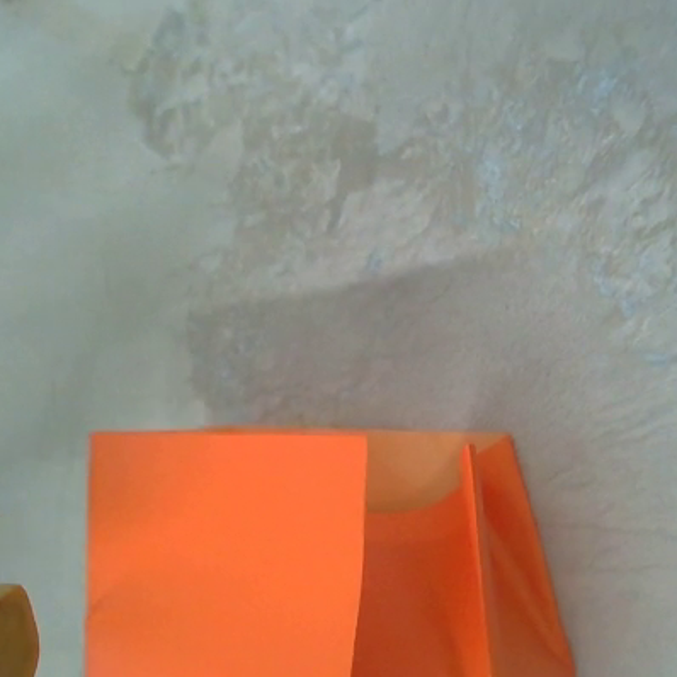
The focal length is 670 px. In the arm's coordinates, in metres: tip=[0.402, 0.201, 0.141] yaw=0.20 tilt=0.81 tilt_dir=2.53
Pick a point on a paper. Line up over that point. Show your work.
Paper: at (324, 606)
Spot straight below the gripper: (627, 522)
Offset right in the picture ≈ -0.051 m
Offset up in the picture ≈ -0.016 m
Picture right, in the arm's axes = (cos(yaw), sin(yaw)) = (cos(0.20), sin(0.20)) = (0.980, 0.199)
Picture up, in the arm's axes = (-sin(yaw), cos(yaw)) = (-0.199, 0.980)
Move = offset right · picture right + offset up · picture up = -0.051 · (0.980, 0.199) + (-0.016) · (-0.199, 0.980) = (-0.047, -0.026) m
New position = tip + move = (0.402, 0.201) + (-0.047, -0.026) = (0.355, 0.175) m
Distance to move = √((-0.047)² + (-0.026)²) = 0.054 m
Already lined up (within 0.02 m)? 0.054 ≥ 0.02, so no
